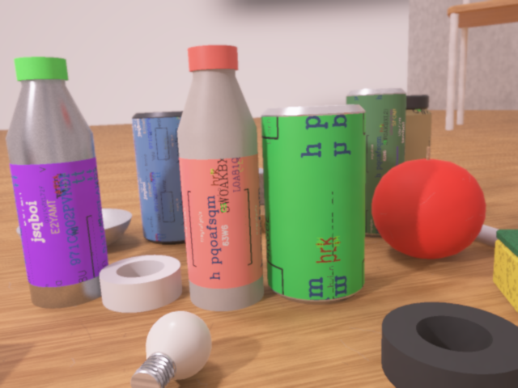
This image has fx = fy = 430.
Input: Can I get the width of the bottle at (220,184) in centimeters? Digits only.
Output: 4.7
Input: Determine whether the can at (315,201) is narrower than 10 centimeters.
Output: Yes
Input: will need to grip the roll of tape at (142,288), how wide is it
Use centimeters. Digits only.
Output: 5.0
